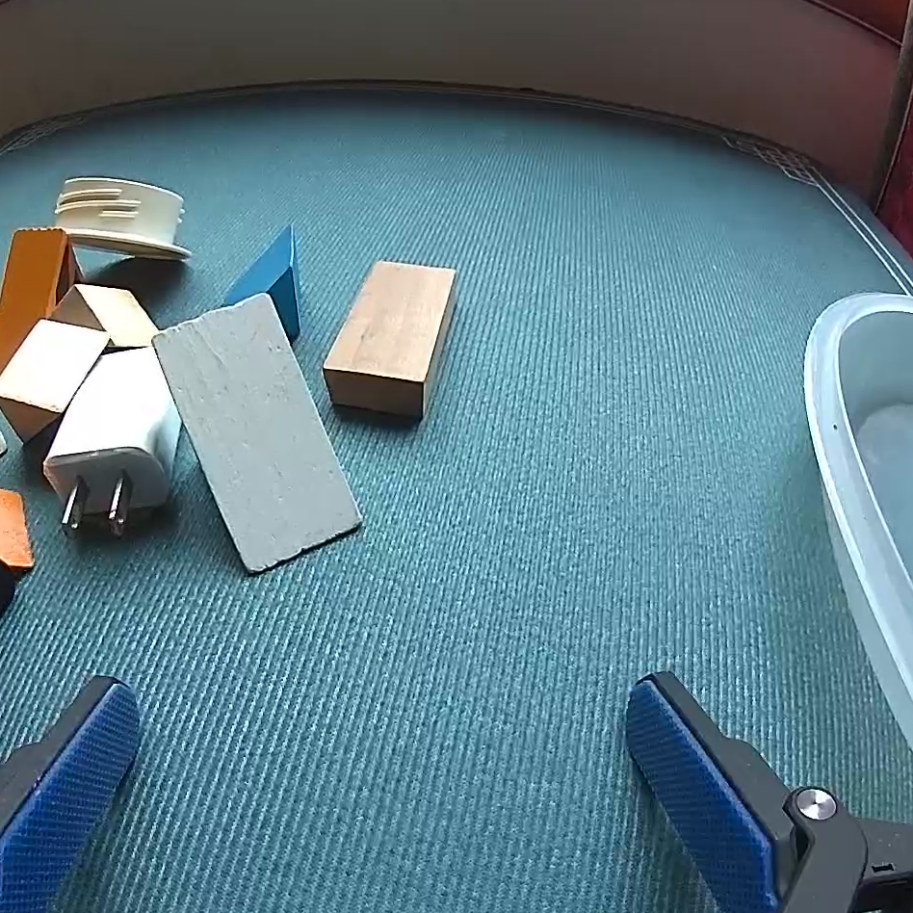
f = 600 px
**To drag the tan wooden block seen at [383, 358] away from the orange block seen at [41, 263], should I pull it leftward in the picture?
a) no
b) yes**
a

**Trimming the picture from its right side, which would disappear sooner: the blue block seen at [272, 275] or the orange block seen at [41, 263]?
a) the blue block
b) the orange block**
a

